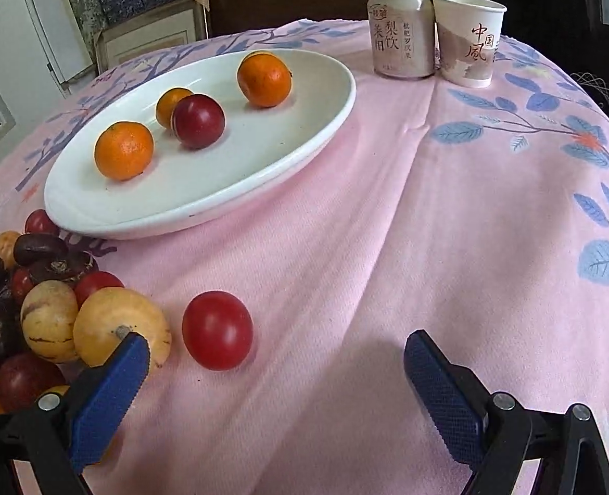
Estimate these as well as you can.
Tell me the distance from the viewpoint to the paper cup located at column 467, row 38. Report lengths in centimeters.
It's roughly 20.6 cm from the lens.

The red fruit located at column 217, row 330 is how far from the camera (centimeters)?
11.2 cm, roughly.

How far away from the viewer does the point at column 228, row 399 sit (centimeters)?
Estimated at 11.4 cm.

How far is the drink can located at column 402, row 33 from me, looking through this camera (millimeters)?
232 mm.

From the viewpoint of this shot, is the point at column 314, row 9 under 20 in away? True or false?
False

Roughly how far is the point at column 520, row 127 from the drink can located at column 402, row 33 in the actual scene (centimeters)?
Straight line: 13.3 cm.

